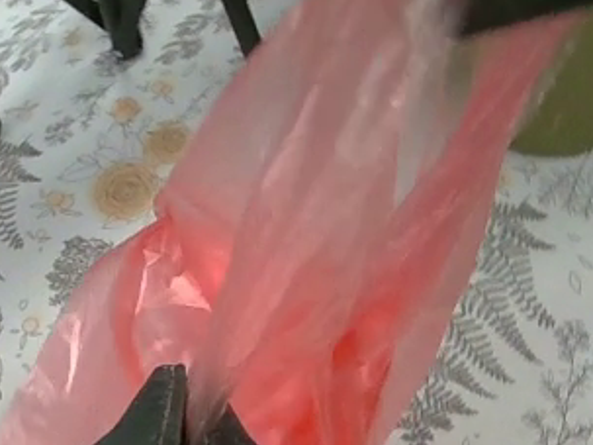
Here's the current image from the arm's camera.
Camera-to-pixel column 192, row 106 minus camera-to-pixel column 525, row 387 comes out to eight centimetres.
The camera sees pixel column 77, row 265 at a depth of forty-three centimetres.
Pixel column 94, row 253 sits forty-four centimetres from the camera.
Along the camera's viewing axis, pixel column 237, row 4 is forty-one centimetres out.
